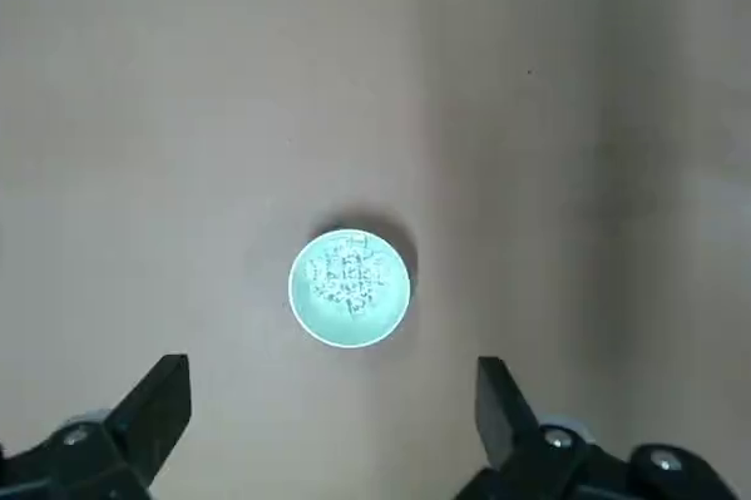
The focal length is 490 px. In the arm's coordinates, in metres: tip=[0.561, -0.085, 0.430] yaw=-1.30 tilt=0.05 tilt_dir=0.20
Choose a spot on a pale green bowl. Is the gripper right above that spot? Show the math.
Pale green bowl: pixel (350, 280)
Where the gripper would land: (360, 220)
Offset right in the image ≈ -0.011 m
Offset up in the image ≈ -0.071 m
Image right, in the arm's axes = (cos(yaw), sin(yaw)) = (cos(-1.30), sin(-1.30)) = (0.267, -0.964)
Image up, in the arm's axes = (-sin(yaw), cos(yaw)) = (0.964, 0.267)
Move = offset right · image right + offset up · image up = -0.011 · (0.267, -0.964) + (-0.071) · (0.964, 0.267) = (-0.071, -0.008) m
New position = tip + move = (0.561, -0.085) + (-0.071, -0.008) = (0.490, -0.093) m
Distance to move = √((-0.071)² + (-0.008)²) = 0.071 m
Lined up (within 0.02 m)? 0.071 ≥ 0.02, so no
